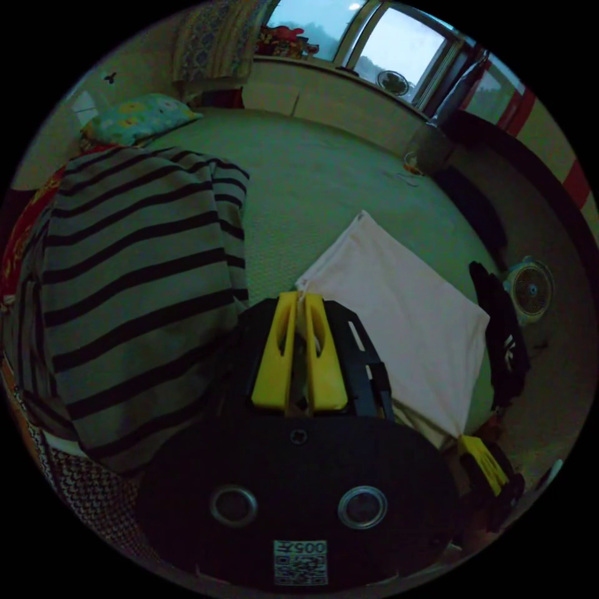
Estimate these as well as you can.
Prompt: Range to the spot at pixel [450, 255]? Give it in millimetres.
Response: Around 484mm

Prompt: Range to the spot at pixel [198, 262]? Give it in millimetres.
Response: Around 158mm

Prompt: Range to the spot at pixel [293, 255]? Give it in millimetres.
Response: Around 296mm

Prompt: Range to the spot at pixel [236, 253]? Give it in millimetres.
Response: Around 227mm

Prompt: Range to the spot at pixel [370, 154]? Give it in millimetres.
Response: Around 791mm

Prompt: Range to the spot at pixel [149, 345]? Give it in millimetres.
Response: Around 112mm

